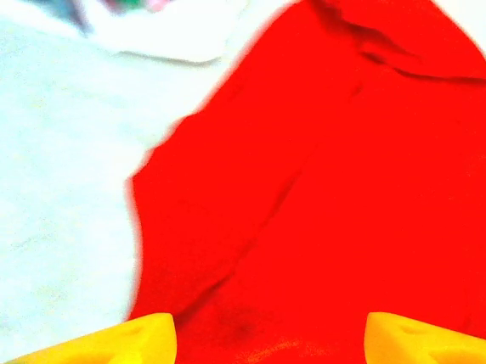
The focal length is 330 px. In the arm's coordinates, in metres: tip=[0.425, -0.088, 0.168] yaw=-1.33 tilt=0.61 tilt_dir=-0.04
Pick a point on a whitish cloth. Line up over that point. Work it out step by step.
Whitish cloth: pixel (169, 30)
Spot straight below the gripper: (229, 281)
Gap right in the image ≈ -0.044 m
Gap up in the image ≈ 0.173 m
Image right, in the arm's axes = (cos(yaw), sin(yaw)) = (cos(-1.33), sin(-1.33)) = (0.238, -0.971)
Image up, in the arm's axes = (-sin(yaw), cos(yaw)) = (0.971, 0.238)
Move = gap right × image right + gap up × image up = -0.044 × (0.238, -0.971) + 0.173 × (0.971, 0.238) = (0.158, 0.084) m
Target = tip + move = (0.425, -0.088) + (0.158, 0.084) = (0.583, -0.004) m
Length of the move = √(0.158² + 0.084²) = 0.179 m
Lined up to begin with (within 0.02 m)? 0.179 ≥ 0.02, so no
